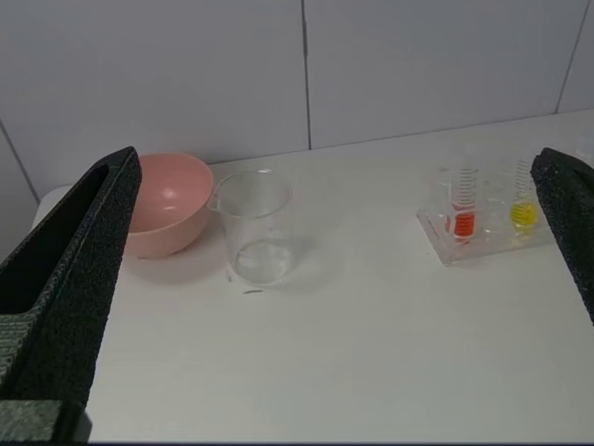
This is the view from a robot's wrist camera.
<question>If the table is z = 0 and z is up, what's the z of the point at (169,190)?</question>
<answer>Approximately 3.1 cm.</answer>
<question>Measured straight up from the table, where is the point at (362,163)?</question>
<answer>Approximately 0.0 cm.</answer>
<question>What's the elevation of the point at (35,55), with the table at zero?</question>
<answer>Approximately 19.3 cm.</answer>
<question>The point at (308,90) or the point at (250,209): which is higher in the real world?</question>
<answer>The point at (308,90).</answer>
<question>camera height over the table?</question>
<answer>Approximately 43.1 cm.</answer>
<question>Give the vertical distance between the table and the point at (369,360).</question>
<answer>Approximately 0.0 cm.</answer>
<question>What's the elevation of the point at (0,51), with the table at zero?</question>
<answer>Approximately 20.4 cm.</answer>
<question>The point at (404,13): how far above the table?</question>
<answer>Approximately 17.9 cm.</answer>
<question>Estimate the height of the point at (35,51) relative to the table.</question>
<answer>Approximately 19.8 cm.</answer>
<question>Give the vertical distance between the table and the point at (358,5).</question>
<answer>Approximately 19.7 cm.</answer>
